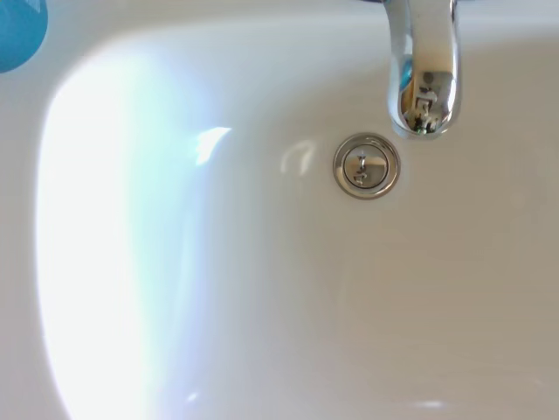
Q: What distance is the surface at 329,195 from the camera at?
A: Approx. 36.9cm.
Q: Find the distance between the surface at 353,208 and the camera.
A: Approx. 36.8cm.
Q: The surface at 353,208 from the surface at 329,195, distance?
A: Approx. 1.9cm.
